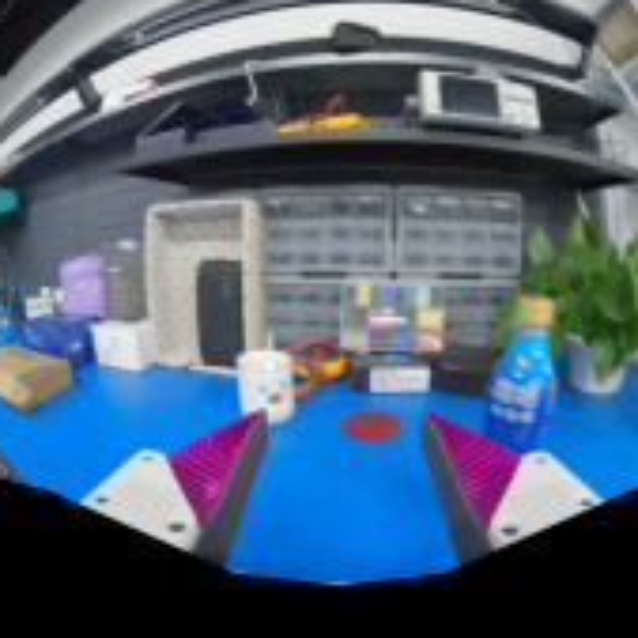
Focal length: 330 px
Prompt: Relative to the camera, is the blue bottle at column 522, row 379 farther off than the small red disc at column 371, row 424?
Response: No

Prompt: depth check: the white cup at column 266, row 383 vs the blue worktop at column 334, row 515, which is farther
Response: The white cup

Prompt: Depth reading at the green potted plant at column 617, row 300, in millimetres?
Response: 305 mm

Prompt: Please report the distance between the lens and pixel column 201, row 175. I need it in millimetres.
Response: 793 mm

